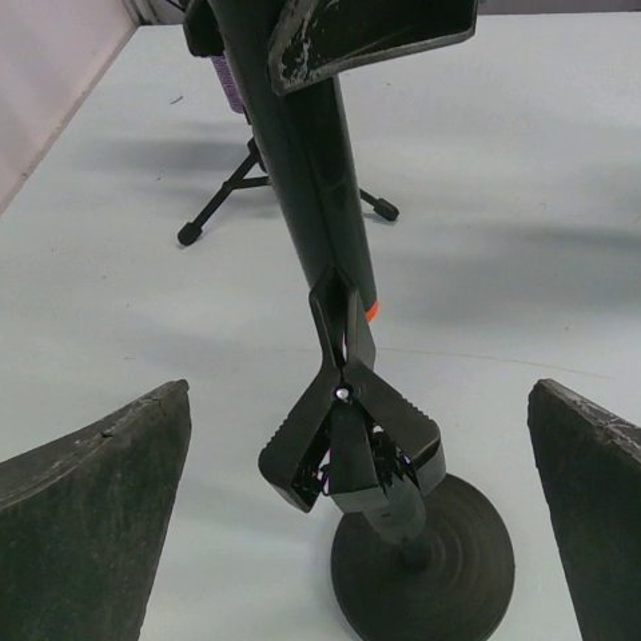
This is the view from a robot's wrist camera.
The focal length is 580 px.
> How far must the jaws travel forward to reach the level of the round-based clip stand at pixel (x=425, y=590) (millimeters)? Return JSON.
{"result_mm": 12}
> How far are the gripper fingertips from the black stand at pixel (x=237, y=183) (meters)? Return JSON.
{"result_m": 0.405}
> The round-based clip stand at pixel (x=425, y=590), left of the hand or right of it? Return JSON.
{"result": "right"}
